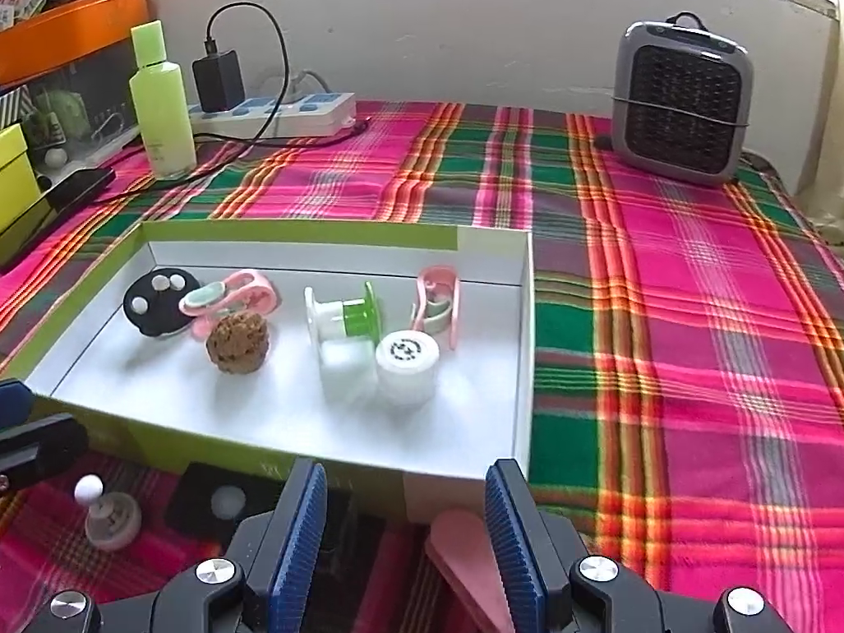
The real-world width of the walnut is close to 2.9 centimeters.
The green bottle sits 37.0 centimeters from the camera.
